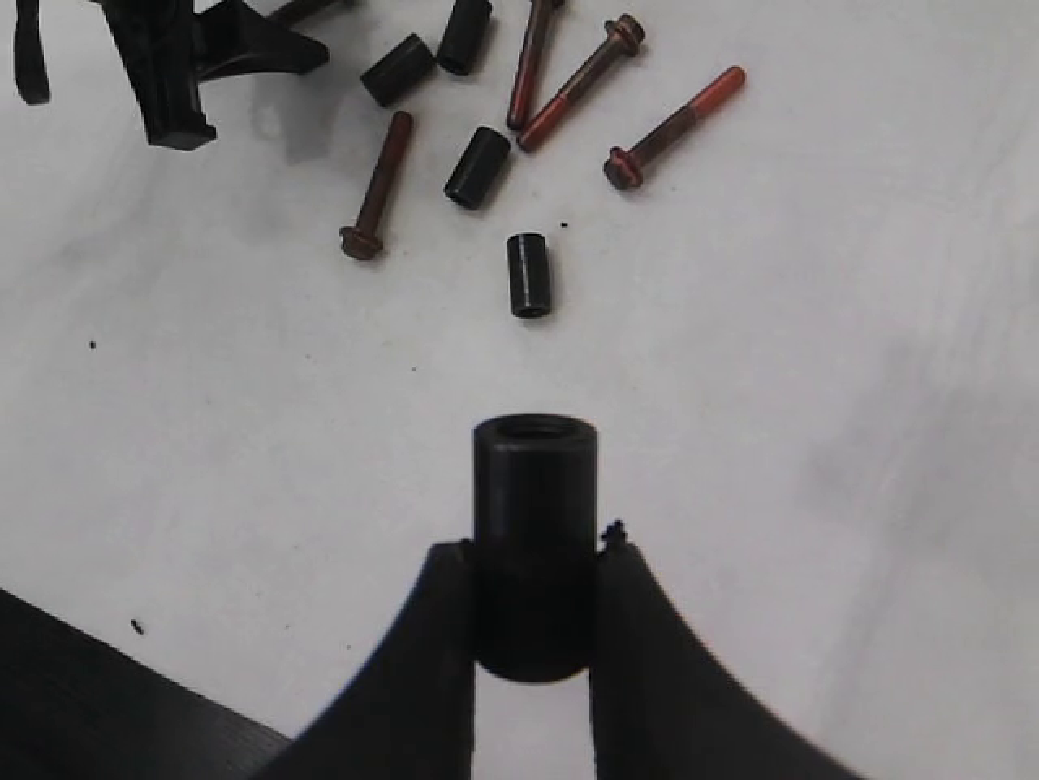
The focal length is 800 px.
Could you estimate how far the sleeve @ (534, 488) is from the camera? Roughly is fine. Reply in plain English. Seen from the camera, the sleeve @ (534, 488) lies at a depth of 11 centimeters.
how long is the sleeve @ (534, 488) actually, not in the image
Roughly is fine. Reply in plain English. The actual length of the sleeve @ (534, 488) is close to 4 centimeters.
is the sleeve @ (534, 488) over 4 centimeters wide No.
